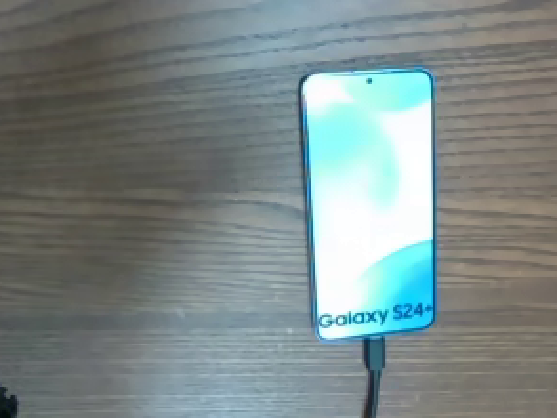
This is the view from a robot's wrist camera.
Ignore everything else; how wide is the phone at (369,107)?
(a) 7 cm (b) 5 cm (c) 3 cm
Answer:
a
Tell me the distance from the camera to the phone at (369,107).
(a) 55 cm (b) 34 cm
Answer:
b
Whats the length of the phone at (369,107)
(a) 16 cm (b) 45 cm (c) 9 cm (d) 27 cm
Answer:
a
